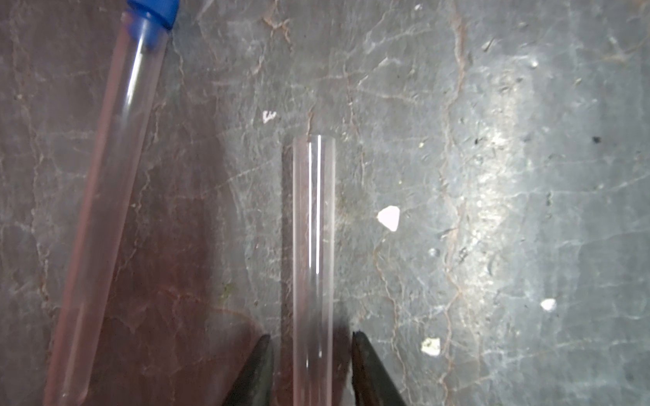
need distance the surface at (x=580, y=109) to the surface at (x=89, y=51)
=> 194 mm
Find an open test tube and give the pixel.
=> (x=312, y=249)
Any counter in view?
=> yes
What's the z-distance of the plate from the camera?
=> not in frame
Any stoppered tube in view?
=> yes
